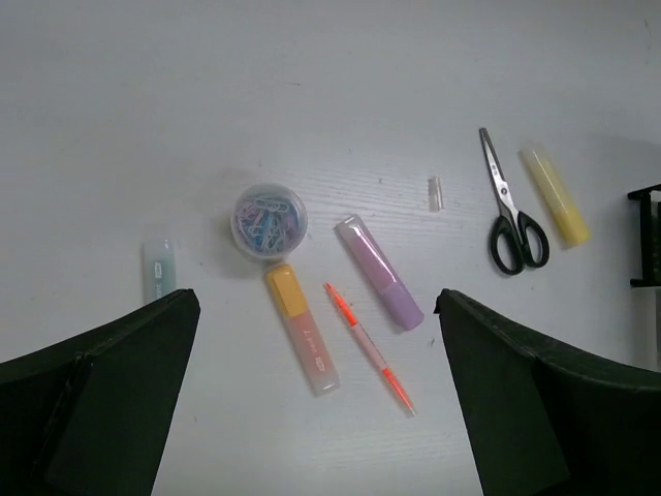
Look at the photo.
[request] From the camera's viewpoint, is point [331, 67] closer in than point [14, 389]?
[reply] no
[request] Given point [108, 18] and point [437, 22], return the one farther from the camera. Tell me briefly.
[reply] point [437, 22]
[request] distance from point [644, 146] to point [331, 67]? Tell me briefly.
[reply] Roughly 387 millimeters.
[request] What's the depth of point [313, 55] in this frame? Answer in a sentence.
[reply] It's about 393 millimeters away.
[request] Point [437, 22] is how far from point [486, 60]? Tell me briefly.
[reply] Estimated: 68 millimeters.
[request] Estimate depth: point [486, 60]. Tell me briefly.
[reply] Close to 440 millimeters.
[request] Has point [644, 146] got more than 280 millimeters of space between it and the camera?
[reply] yes
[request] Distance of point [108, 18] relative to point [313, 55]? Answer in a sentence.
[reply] It comes to 183 millimeters.
